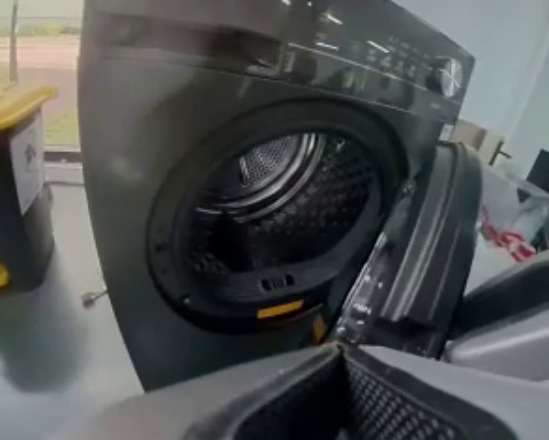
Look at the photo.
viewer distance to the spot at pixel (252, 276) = 57 centimetres.
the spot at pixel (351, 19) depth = 29 centimetres.
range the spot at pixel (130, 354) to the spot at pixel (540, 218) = 209 centimetres.
